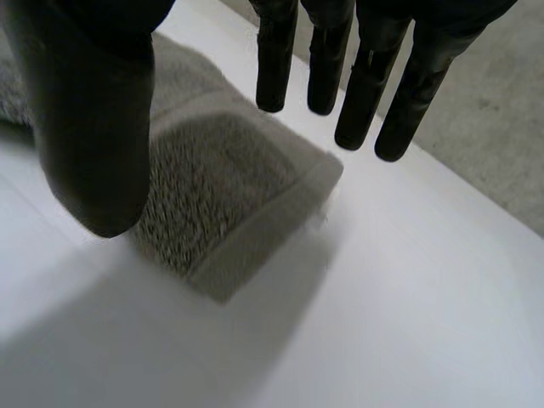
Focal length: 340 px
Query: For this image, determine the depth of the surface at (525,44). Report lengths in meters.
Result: 0.458
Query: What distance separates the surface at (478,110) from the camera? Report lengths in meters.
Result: 0.509
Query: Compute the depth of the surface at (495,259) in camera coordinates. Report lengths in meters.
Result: 0.412
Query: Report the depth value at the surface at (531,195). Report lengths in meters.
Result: 0.516
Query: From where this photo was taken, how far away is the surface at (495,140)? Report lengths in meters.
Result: 0.512
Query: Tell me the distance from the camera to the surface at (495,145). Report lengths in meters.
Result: 0.514
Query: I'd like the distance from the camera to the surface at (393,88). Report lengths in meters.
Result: 0.551
